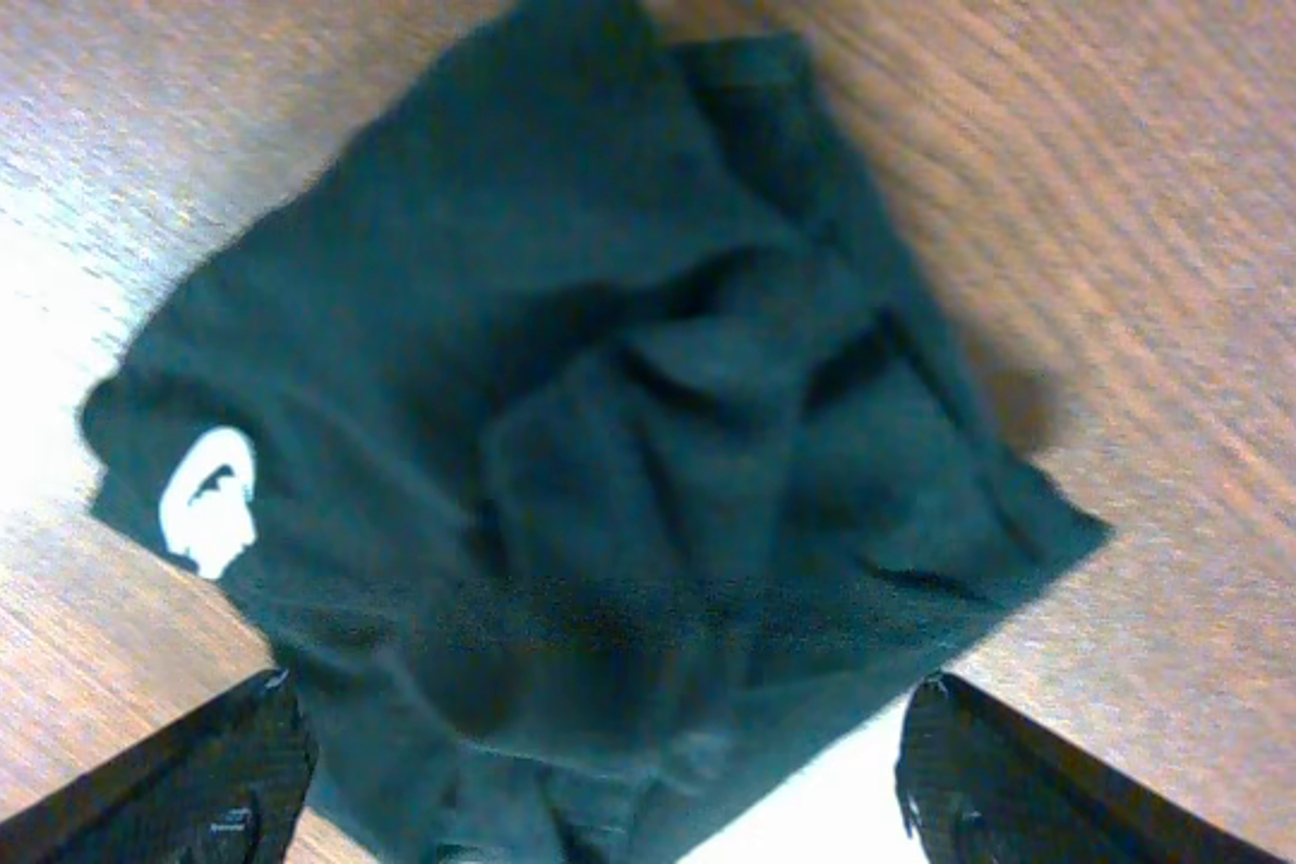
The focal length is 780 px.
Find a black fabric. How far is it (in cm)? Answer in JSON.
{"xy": [649, 507], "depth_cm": 14.3}
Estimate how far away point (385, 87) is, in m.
0.185
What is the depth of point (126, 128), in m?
0.191
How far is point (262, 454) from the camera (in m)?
0.165
